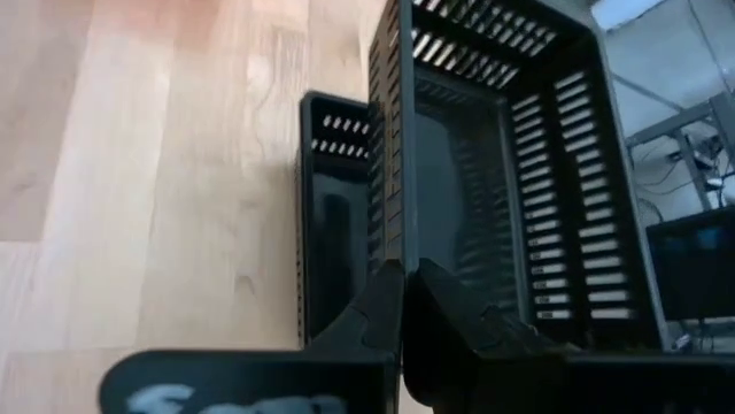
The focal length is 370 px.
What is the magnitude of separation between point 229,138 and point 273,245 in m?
0.07

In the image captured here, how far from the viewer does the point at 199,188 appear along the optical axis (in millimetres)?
221

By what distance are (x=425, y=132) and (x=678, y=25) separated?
4.53 m

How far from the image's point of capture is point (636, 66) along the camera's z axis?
107.59 inches

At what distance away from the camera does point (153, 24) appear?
9.49 inches

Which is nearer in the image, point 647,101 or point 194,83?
point 194,83

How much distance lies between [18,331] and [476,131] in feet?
0.77

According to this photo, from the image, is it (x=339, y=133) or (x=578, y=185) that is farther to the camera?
(x=339, y=133)

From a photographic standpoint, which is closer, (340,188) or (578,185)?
(578,185)

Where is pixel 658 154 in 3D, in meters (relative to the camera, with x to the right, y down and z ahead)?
(1.776, -0.339, 2.263)

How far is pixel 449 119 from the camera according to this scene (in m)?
0.19

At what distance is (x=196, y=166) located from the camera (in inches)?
8.87

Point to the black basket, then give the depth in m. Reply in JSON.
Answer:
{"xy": [391, 235], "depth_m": 0.113}

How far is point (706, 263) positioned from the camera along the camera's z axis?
5.446 ft

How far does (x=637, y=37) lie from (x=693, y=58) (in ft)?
2.78

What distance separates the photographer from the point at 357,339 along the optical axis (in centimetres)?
6.1

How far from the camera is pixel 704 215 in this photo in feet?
5.61

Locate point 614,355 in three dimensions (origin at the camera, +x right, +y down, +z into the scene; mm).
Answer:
(24, 14, 35)
